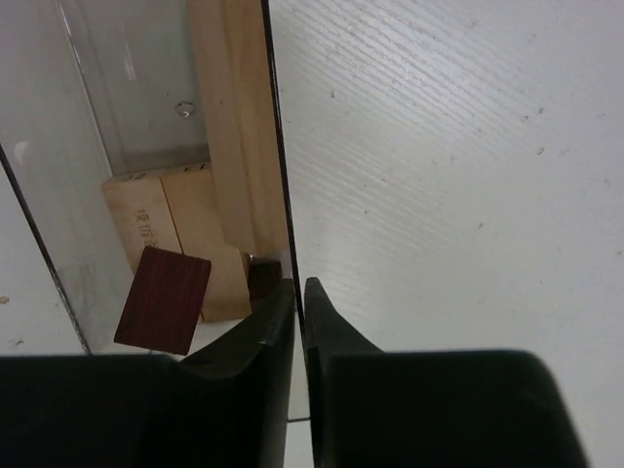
<question>How far from the camera would you say pixel column 102, row 163 is? Give it in cm. No need to be exact.</question>
<answer>about 16 cm</answer>
<question>I want to know how far pixel column 56, row 34 is from pixel column 600, row 259. Give it in cm. No need to be exact.</question>
<answer>about 28 cm</answer>
<question>Which would the camera see as farther away: pixel column 600, row 259 or pixel column 56, row 34?</question>
<answer>pixel column 600, row 259</answer>
<question>between pixel column 416, row 399 and pixel column 108, row 15 which is further from camera</question>
<answer>pixel column 108, row 15</answer>
